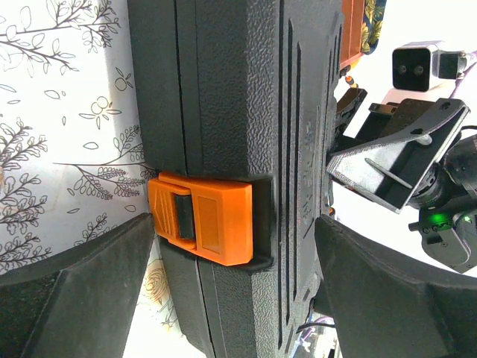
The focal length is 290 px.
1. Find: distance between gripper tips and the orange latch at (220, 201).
Distance is 3.6 cm.
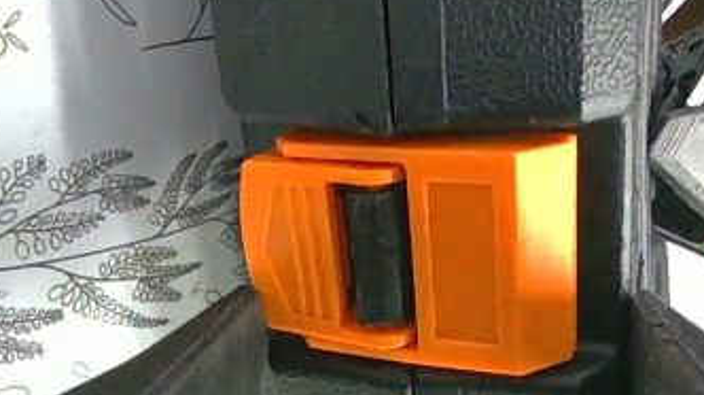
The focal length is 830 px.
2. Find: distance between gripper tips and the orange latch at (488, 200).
Distance is 3.4 cm.
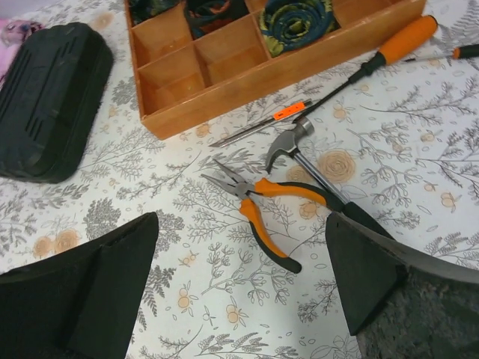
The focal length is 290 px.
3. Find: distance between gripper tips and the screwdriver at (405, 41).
Distance is 29.9 cm.
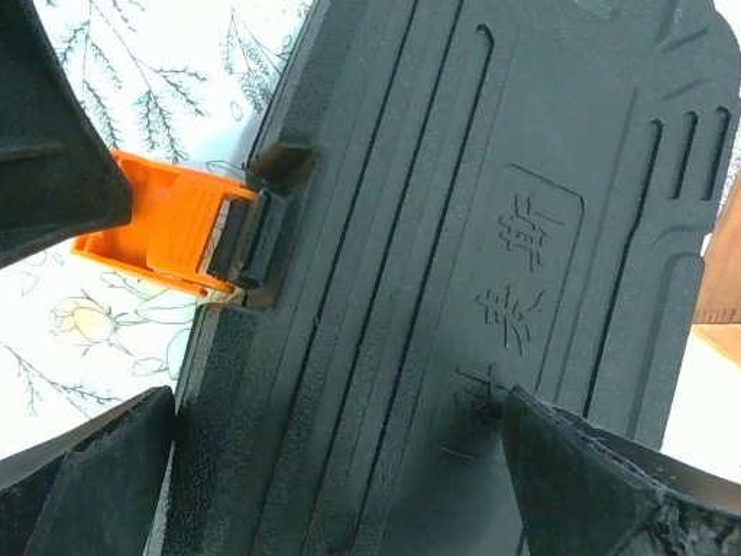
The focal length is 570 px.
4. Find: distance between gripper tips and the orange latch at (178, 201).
Distance is 7.4 cm.
